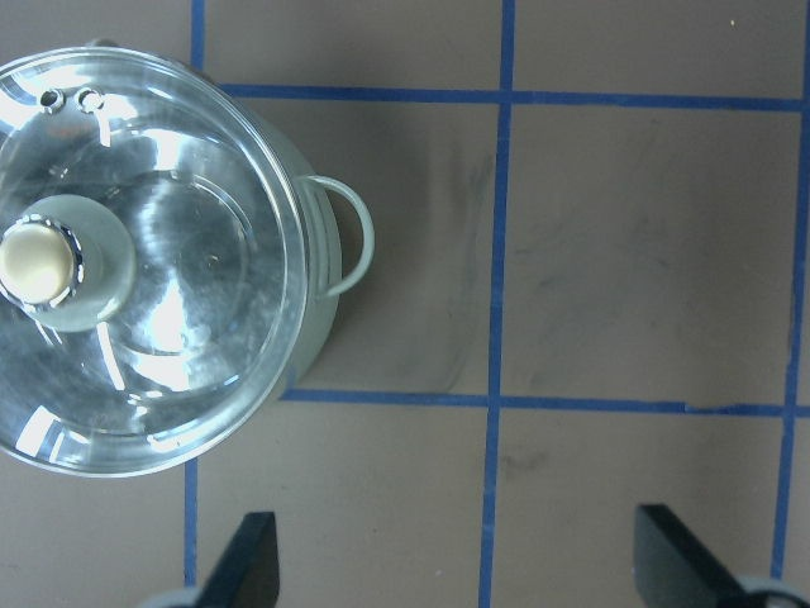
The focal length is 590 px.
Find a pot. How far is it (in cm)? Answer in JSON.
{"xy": [172, 281], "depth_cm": 41.0}
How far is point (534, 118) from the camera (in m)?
0.456
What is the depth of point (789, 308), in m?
0.462
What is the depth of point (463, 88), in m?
0.455
